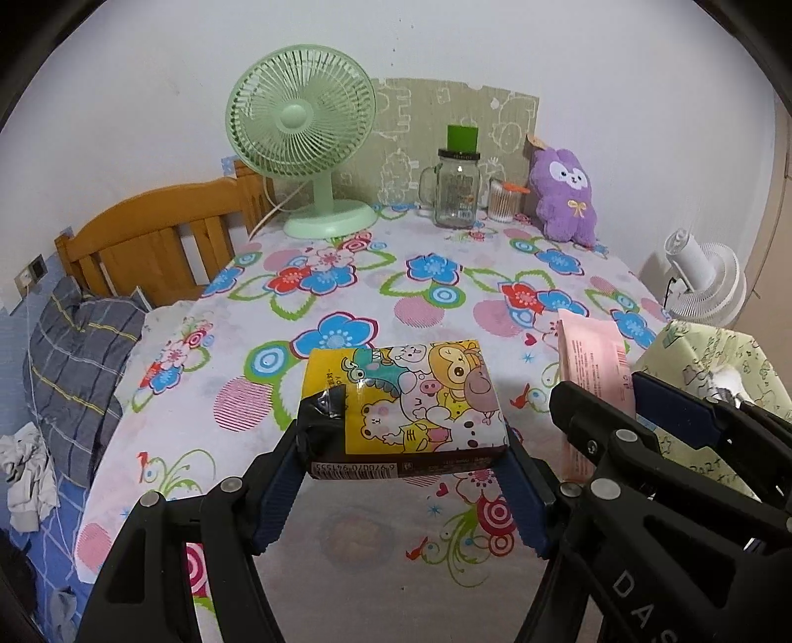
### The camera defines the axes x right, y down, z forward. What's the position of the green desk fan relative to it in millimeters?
-127, -303, 291

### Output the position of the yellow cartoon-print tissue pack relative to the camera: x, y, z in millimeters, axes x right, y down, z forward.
-2, 23, 105

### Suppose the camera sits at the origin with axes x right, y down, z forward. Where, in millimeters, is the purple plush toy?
312, -242, 466

